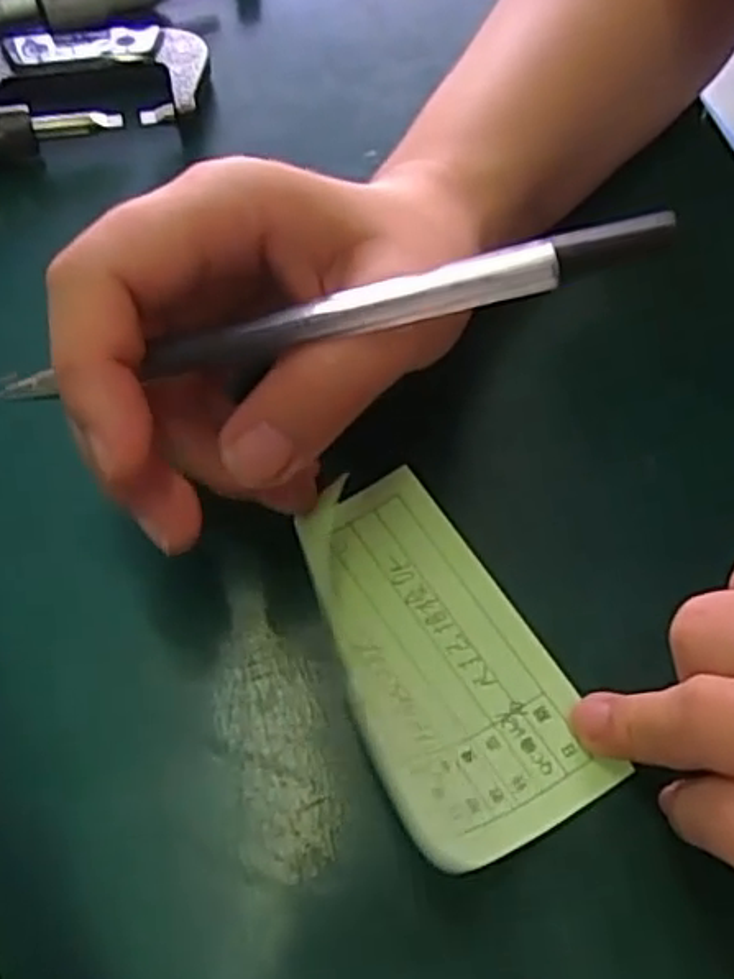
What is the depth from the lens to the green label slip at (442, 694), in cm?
21.8
